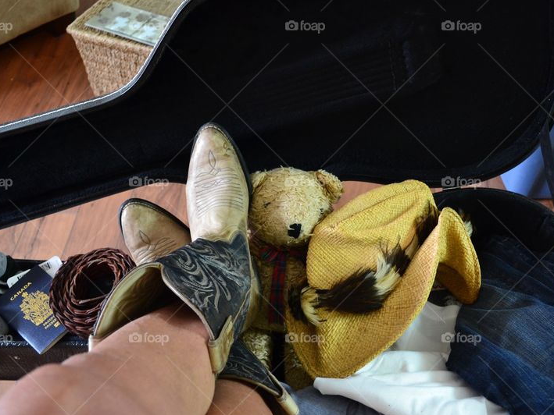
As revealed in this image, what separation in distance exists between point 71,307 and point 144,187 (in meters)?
0.53

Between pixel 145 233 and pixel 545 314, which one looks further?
pixel 145 233

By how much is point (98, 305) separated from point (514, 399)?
21.0 inches

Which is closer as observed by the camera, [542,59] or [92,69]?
[542,59]

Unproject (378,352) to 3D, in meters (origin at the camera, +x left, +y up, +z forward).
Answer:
(-0.13, -0.18, 0.65)

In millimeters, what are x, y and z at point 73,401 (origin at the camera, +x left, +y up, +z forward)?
(132, -126, 347)

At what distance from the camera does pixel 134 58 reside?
3.80 ft

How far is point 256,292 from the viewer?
2.36 feet

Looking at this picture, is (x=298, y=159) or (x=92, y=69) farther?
(x=92, y=69)

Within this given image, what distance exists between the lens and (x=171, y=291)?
0.55m

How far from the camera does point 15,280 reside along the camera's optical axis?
82 cm

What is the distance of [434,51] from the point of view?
756 millimetres

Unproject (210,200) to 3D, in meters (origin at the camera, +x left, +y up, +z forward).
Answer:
(0.09, 0.01, 0.72)

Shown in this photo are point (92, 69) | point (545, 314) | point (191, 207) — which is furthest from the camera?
point (92, 69)

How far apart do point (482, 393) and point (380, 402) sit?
0.40 ft

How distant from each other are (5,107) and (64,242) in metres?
0.49

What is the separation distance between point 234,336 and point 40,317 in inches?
13.8

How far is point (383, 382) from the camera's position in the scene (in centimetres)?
63

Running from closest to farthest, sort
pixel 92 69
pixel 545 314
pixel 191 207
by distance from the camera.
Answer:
pixel 545 314 → pixel 191 207 → pixel 92 69

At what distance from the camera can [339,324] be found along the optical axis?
676 millimetres

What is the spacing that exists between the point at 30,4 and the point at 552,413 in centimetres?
150

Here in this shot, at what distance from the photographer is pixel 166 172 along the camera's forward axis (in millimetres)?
864

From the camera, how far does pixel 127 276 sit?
475mm
